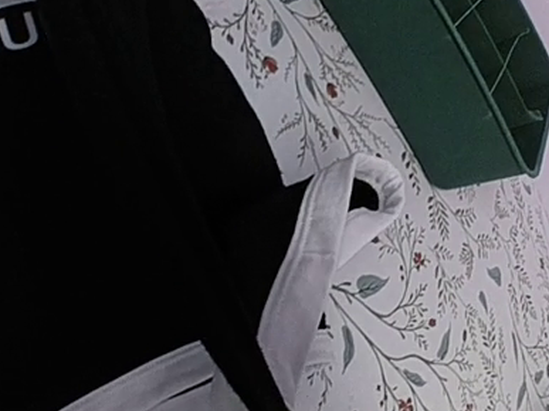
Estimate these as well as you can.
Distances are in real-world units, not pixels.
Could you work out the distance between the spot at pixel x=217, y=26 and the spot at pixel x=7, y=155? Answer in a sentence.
My estimate is 146 millimetres.
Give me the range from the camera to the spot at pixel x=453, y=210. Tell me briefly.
About 389 millimetres.
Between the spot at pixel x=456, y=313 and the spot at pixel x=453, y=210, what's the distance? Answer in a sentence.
I'd say 88 millimetres.
